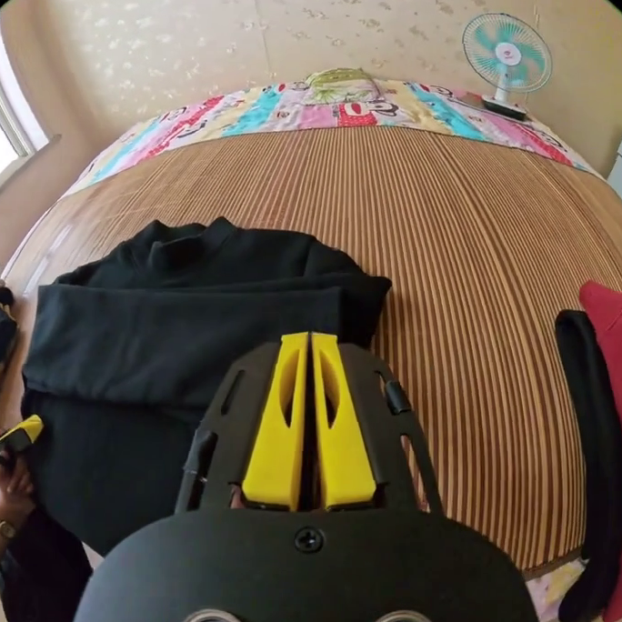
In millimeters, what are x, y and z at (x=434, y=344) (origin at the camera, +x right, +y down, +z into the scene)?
(137, 34, 263)

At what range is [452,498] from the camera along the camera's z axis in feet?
0.567

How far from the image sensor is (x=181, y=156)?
26.69 inches

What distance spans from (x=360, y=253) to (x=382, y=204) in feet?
0.427

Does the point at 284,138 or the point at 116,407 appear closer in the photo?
the point at 116,407

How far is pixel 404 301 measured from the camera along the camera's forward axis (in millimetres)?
298

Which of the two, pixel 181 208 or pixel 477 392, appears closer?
pixel 477 392

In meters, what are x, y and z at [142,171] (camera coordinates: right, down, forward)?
(-0.555, -0.489, 0.686)

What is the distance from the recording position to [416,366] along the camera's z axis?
0.825 feet

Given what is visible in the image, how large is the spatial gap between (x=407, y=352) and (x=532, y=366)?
165 millimetres

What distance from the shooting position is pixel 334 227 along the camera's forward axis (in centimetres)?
38.5

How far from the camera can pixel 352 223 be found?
0.387 meters

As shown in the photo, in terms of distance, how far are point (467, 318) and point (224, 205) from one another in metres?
0.459

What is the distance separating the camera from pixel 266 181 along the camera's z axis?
0.500 metres

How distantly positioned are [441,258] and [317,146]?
1.460 feet

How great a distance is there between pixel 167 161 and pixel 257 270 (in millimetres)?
688

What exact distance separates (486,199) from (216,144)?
749mm

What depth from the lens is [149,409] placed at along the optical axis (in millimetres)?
245

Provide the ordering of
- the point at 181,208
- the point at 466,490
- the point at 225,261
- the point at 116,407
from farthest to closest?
the point at 181,208 → the point at 225,261 → the point at 116,407 → the point at 466,490

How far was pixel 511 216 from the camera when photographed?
1.249 feet

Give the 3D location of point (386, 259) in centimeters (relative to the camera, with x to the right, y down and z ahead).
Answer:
(10.3, -7.1, 33.8)

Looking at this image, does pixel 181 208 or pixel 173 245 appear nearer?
pixel 173 245

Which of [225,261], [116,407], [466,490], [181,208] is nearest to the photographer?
[466,490]
